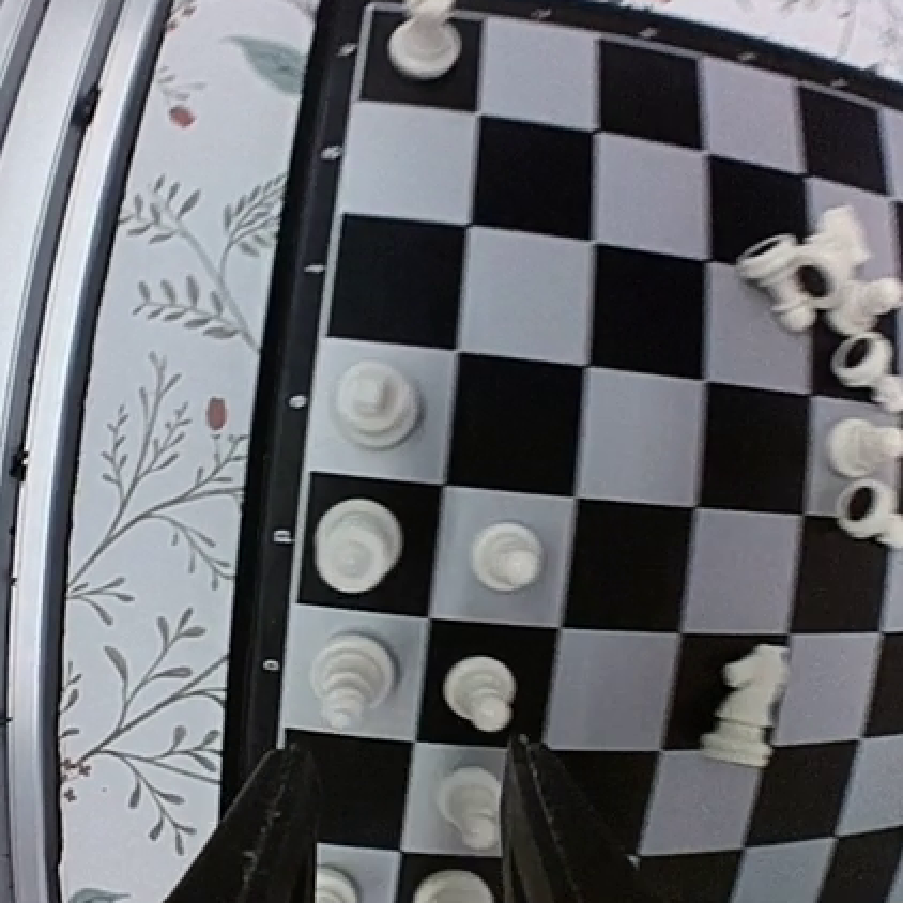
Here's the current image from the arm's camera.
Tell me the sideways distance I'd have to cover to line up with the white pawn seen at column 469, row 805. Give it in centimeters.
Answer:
1.7 cm to the right
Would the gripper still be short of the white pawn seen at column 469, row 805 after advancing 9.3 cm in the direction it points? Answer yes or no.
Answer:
No
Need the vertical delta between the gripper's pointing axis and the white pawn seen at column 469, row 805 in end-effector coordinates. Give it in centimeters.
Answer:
6.9 cm down
